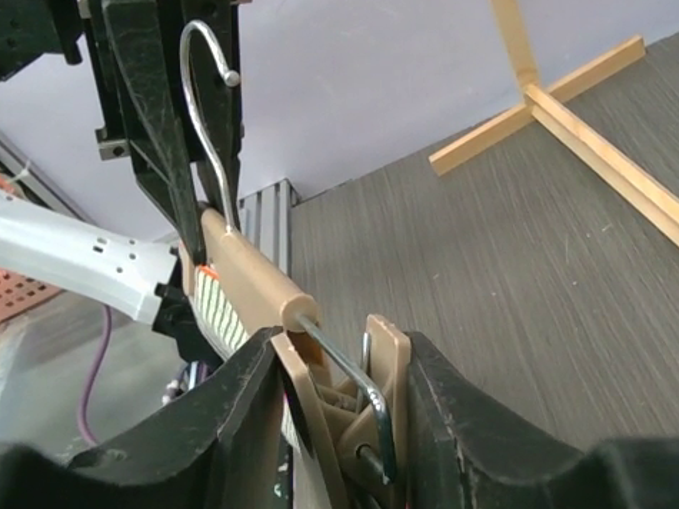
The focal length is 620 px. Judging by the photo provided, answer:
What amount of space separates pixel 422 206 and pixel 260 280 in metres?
0.545

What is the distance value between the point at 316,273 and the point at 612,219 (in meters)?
0.323

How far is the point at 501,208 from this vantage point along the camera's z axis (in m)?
0.648

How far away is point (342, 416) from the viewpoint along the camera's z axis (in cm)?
12.3

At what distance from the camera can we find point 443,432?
8.4 cm

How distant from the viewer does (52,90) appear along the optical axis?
2.540ft

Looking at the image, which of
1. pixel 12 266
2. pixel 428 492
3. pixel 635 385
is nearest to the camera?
pixel 428 492

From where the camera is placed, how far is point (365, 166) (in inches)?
34.38

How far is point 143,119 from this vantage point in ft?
0.941

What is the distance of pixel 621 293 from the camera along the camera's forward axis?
0.512 metres

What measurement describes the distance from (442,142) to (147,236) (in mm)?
459

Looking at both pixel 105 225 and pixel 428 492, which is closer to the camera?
pixel 428 492

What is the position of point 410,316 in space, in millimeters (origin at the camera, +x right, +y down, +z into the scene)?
(71, 61, 608)

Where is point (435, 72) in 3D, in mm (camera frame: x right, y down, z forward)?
(122, -231, 787)

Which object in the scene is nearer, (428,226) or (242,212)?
(428,226)

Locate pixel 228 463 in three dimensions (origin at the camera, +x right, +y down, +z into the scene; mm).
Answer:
(-12, 23, 69)

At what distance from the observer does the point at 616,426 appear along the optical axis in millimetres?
442

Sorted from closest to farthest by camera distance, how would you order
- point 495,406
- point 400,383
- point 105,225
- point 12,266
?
point 495,406 → point 400,383 → point 12,266 → point 105,225

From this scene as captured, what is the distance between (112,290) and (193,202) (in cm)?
29.1

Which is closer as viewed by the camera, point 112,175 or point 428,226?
point 428,226

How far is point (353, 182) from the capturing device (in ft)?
2.647

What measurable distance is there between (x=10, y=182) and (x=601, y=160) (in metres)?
0.710

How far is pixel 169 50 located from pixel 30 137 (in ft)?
2.045
